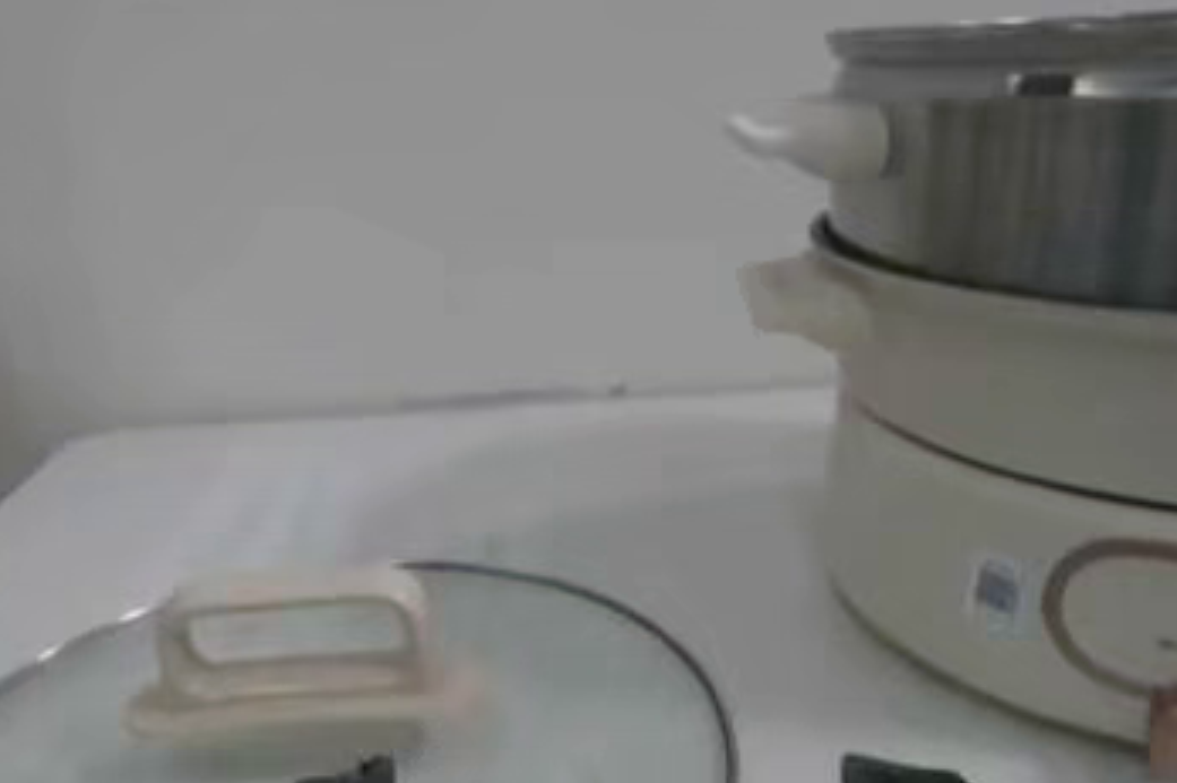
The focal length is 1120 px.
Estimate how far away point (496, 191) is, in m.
0.686
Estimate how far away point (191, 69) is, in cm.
65.3
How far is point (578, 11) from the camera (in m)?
0.647
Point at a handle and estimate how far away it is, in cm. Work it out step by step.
Pixel: (829, 133)
Opposite edges: (730, 137), (886, 137)
Size in the image = 886 - 730 = 156 px
Physical size ~ 5.2 cm
Depth = focal length * physical size / size in the image = 1120 * 5.2 / 156 = 37.3 cm
